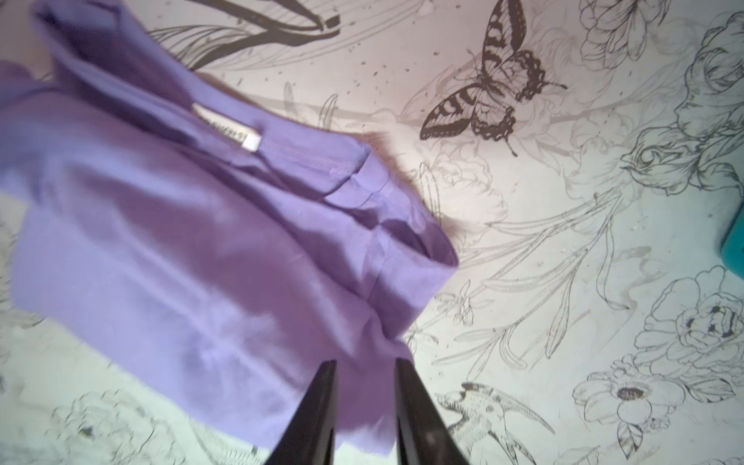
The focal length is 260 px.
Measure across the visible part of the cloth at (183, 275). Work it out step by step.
Real size ≈ 18.1 cm
Edges: (129, 371), (275, 116)
Apparent size = sqrt((275 - 129)^2 + (371 - 116)^2) = 294 px
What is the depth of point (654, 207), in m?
0.185
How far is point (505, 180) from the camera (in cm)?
18.1
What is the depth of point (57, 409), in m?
0.253
